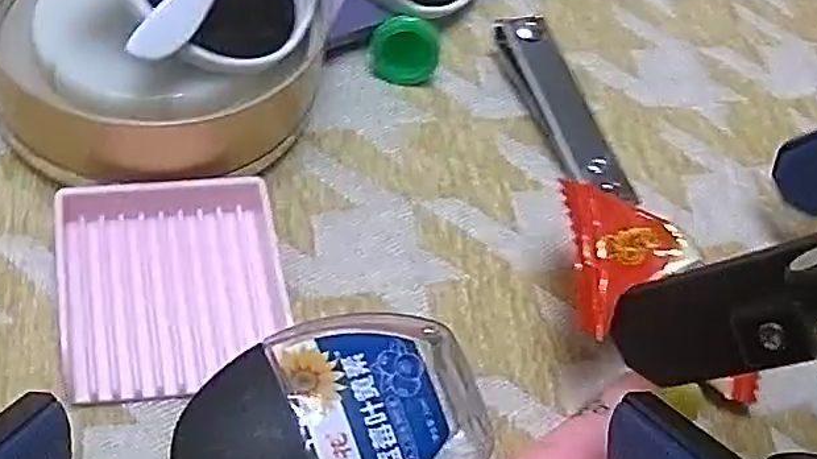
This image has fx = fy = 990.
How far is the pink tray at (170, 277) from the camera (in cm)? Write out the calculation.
Real size ≈ 4.3 cm
Opposite edges: (58, 296), (283, 283)
Size in pixels = √((283 − 58)² + (296 − 283)²) = 225 px
Depth = focal length × real size ÷ size in pixels = 990 × 4.3 ÷ 225 = 18.9 cm
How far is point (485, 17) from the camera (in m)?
0.257
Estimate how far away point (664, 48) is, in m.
0.261
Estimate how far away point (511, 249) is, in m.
0.209
